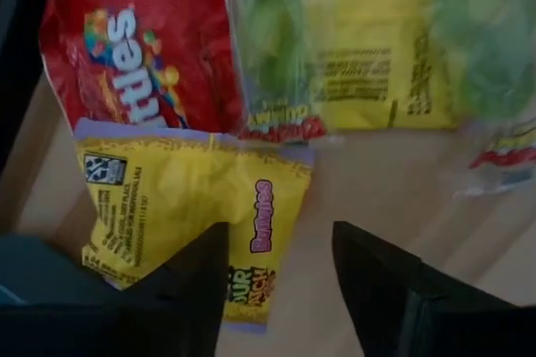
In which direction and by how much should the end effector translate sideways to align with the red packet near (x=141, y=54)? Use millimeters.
Left 45 millimeters
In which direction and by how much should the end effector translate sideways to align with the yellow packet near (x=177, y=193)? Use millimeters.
Left 32 millimeters
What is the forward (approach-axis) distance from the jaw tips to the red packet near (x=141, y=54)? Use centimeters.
Approximately 1.5 centimeters
